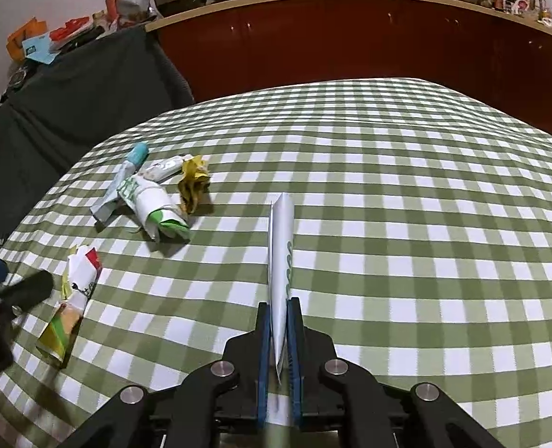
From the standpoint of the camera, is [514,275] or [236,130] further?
[236,130]

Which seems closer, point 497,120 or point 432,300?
point 432,300

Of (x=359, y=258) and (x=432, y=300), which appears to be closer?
(x=432, y=300)

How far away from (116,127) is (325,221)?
1.38 metres

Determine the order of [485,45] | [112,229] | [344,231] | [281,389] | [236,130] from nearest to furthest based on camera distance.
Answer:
[281,389] < [344,231] < [112,229] < [236,130] < [485,45]

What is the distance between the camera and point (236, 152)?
0.898 feet

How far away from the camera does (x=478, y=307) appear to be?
0.13 metres

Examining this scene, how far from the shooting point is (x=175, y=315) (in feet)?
0.50

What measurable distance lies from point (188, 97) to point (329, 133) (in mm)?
1111

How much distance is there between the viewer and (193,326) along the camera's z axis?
14.5 cm

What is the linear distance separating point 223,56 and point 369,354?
4.303 feet

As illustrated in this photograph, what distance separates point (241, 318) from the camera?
146 mm

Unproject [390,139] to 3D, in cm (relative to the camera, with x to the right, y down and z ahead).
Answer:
(11.0, -8.3, 26.2)

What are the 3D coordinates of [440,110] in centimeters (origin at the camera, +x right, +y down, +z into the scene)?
(22.6, -16.1, 34.0)

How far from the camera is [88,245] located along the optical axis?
0.704 feet

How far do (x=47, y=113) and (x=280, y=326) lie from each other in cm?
161.7

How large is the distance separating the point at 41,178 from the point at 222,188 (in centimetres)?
154.5

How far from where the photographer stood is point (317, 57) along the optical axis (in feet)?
3.87

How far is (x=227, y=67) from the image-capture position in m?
1.17

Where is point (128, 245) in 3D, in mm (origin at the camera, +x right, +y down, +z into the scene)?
(-113, 15, 205)

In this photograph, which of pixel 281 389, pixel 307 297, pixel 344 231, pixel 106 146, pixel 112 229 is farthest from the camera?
pixel 106 146

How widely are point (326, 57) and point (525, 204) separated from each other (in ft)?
4.12

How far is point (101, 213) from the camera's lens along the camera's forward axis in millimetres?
221
